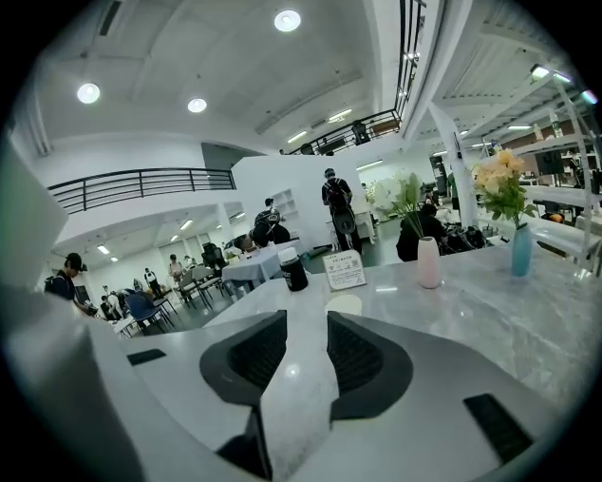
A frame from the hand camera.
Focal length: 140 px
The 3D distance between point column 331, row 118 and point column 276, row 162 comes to 3.61 m.
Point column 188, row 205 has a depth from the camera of 3.39 m.
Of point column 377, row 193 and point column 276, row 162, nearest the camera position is point column 377, row 193.
